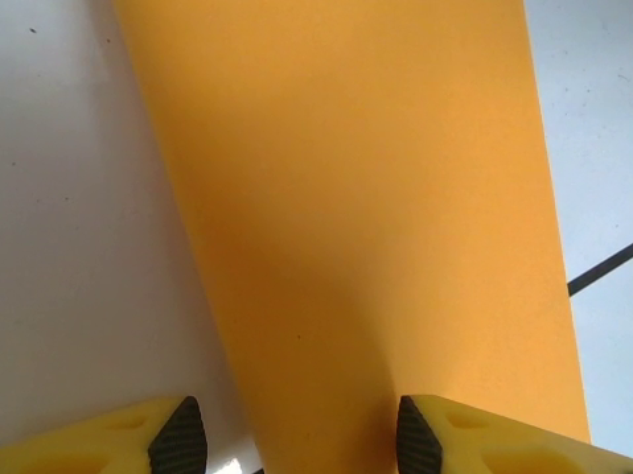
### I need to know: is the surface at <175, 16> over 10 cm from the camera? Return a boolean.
False

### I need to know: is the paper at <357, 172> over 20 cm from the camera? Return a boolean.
False

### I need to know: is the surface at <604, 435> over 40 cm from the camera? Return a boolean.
False

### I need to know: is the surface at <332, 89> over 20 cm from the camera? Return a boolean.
False

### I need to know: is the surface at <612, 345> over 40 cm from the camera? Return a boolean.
False

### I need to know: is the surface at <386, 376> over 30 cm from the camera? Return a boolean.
False

